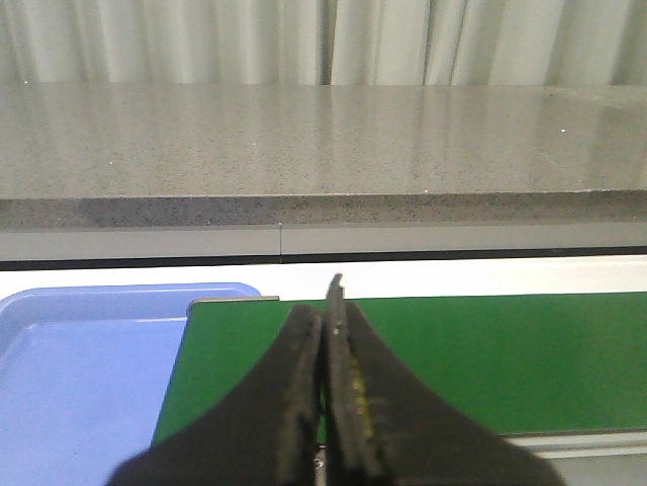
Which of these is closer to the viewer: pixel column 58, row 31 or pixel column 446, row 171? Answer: Pixel column 446, row 171.
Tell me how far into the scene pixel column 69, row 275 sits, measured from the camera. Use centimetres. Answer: 57.1 cm.
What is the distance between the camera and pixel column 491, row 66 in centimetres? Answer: 115.5 cm.
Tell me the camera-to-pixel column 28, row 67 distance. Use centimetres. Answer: 105.6 cm.
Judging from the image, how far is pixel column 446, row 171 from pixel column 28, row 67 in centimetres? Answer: 91.5 cm.
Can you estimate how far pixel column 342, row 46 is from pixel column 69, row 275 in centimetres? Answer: 77.3 cm.
